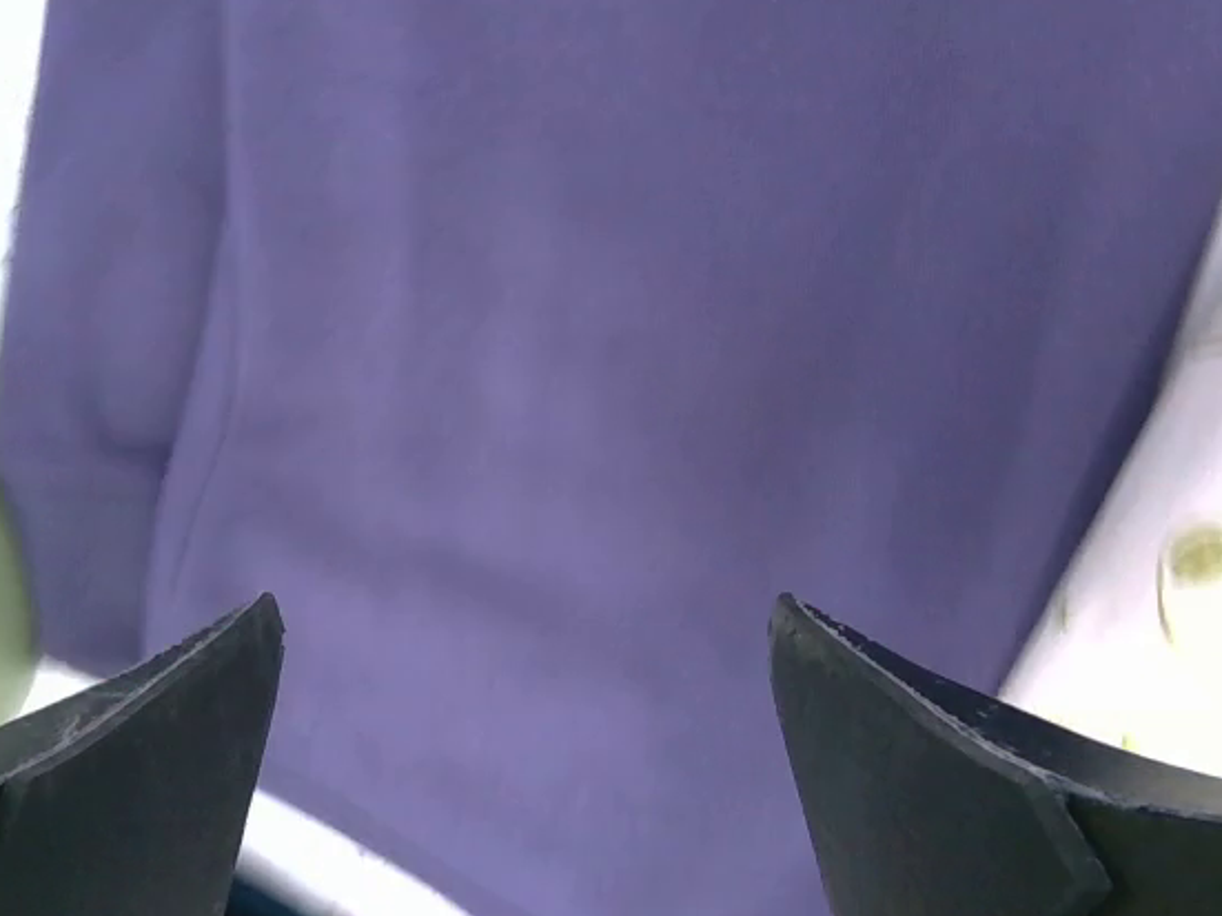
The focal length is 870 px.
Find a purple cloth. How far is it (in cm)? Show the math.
Pixel: (528, 322)
Edge pixels: (12, 501), (1096, 501)
Apparent size = 1096 - 12 = 1084 px
Physical size: about 27.9 cm
Depth = focal length * physical size / apparent size = 870 * 27.9 / 1084 = 22.4 cm
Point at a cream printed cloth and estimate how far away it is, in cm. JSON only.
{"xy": [1136, 655], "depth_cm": 15.8}
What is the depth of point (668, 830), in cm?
22.3
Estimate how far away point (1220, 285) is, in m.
0.17
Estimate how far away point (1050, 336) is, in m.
0.18
